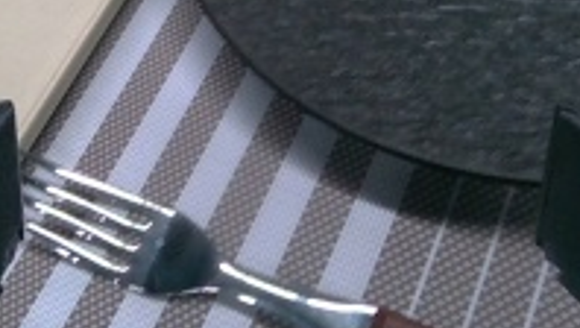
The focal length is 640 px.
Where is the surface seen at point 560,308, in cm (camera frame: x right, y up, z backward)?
(6.7, -3.6, -17.3)

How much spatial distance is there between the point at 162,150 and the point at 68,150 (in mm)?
30

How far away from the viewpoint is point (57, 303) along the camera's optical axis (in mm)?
178

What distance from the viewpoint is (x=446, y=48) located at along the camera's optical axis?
185 millimetres

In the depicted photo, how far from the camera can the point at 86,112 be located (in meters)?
0.197

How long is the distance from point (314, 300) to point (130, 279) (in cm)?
5.1

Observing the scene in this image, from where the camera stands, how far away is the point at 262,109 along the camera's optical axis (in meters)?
0.195

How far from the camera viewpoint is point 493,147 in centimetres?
16.9

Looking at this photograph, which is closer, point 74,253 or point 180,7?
point 74,253

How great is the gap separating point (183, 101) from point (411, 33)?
0.072 meters

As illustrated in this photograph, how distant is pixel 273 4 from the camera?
0.617ft

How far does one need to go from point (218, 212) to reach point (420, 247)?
0.056 m

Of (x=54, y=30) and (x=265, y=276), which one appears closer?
(x=265, y=276)

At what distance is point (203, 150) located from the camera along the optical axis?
0.628 feet

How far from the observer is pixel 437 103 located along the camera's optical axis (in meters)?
0.176

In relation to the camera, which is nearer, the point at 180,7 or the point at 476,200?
the point at 476,200

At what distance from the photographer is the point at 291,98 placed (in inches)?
6.80

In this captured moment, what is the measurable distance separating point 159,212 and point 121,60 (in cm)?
5.5

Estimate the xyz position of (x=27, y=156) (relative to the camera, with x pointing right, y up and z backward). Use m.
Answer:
(-0.082, 0.002, -0.191)

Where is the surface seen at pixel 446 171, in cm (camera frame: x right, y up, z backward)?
(3.8, -0.1, -16.5)

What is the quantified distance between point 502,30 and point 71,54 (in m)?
0.131
